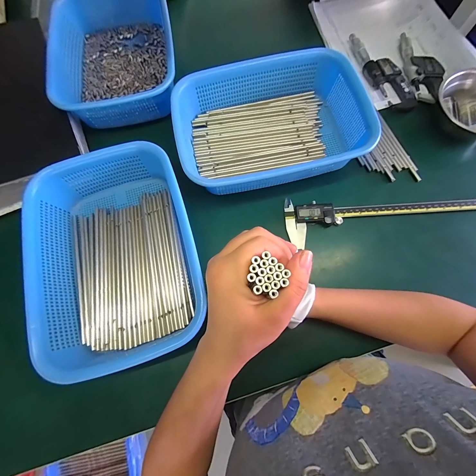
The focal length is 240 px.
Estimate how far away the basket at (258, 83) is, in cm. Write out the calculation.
Opposite edges: (175, 141), (371, 100)
Actual size ~ 32.3 cm
Size in pixels = sqrt((371 - 175)**2 + (141 - 100)**2) = 200 px
Distance = focal length * actual size / size in pixels = 240 * 32.3 / 200 = 38.8 cm
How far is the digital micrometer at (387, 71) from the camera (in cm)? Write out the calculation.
Opposite edges: (348, 41), (417, 103)
Actual size ~ 17.1 cm
Size in pixels = sqrt((417 - 348)**2 + (103 - 41)**2) = 93 px
Distance = focal length * actual size / size in pixels = 240 * 17.1 / 93 = 44.1 cm
